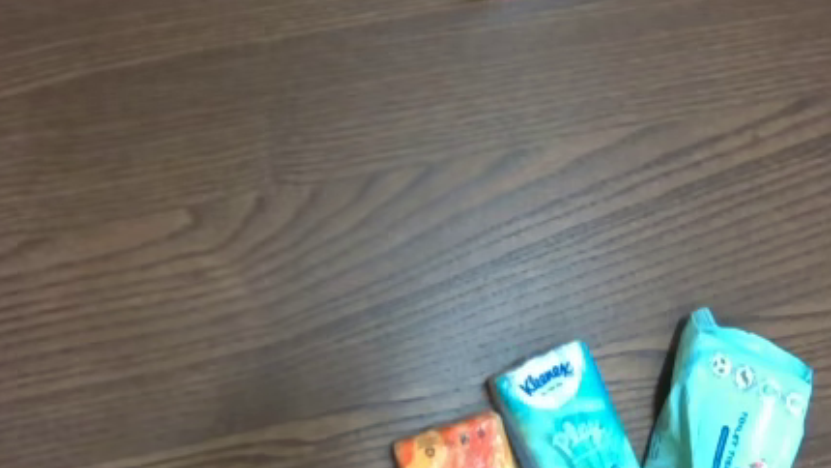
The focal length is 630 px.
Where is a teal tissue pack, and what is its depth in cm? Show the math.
Location: (551, 395)
Edges: (516, 448), (614, 406)
Apparent size = √((614 − 516)² + (448 − 406)²) = 107 px
Physical size ≈ 5.1 cm
Depth = focal length × physical size / apparent size = 630 × 5.1 / 107 = 30.0 cm
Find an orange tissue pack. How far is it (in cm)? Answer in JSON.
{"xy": [457, 463], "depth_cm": 29.3}
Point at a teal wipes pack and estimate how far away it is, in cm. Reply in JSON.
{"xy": [727, 434], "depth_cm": 31.4}
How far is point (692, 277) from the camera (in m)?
0.35
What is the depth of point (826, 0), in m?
0.39
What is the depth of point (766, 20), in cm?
38.1
